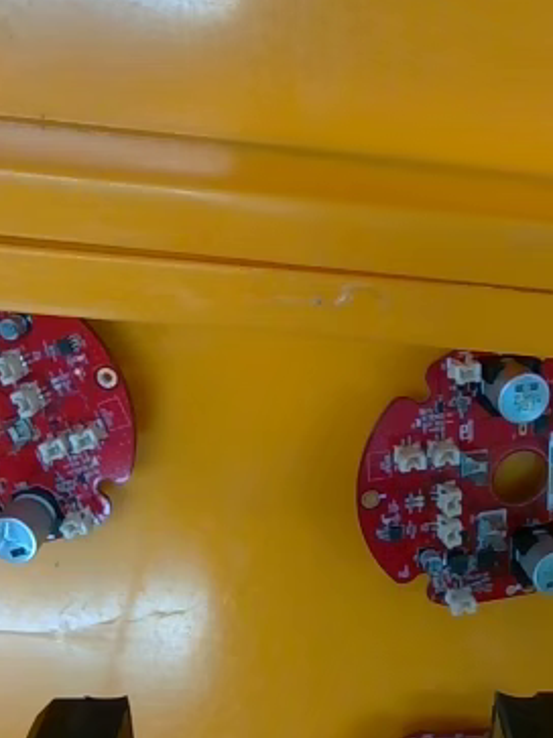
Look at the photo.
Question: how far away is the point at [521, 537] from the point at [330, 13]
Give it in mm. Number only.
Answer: 173

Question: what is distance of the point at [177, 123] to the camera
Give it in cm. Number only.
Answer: 22.8

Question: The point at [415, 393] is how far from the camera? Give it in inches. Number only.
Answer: 9.9

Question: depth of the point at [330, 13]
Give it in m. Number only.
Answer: 0.217

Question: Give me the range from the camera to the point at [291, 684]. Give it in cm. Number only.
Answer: 29.3

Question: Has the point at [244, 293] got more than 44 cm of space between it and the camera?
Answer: Nope.

